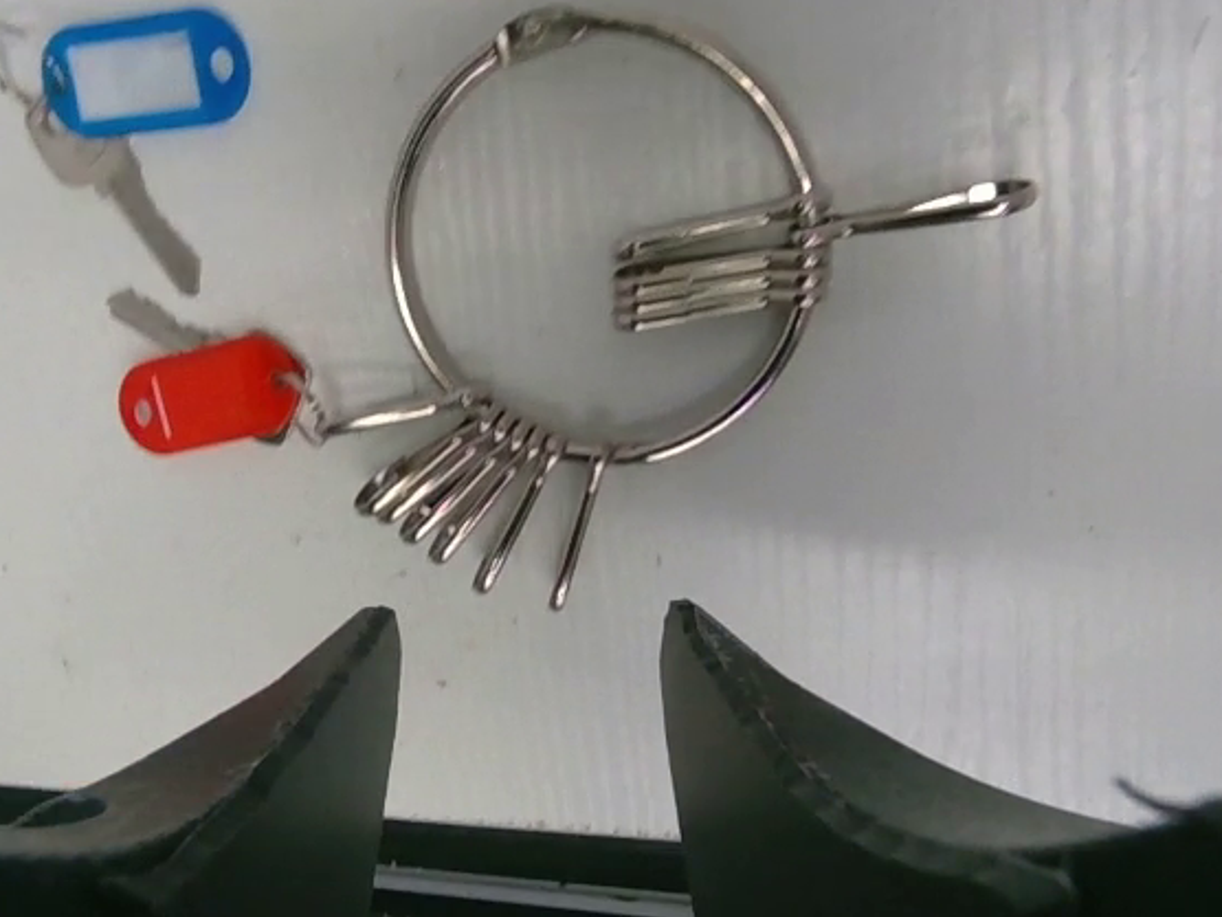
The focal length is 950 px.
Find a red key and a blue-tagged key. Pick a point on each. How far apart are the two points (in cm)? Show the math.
Red key: at (207, 394), depth ≈ 21.3 cm
Blue-tagged key: at (148, 71), depth ≈ 19.9 cm
Gap across the image ≈ 6.7 cm
Depth gap = 21.3 - 19.9 = 1.4 cm
Distance = √(gap across the image² + depth gap²) = √(6.7² + 1.4²) = 6.8 cm
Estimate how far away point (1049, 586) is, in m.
0.179
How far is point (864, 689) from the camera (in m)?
0.198
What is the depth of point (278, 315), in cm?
21.0
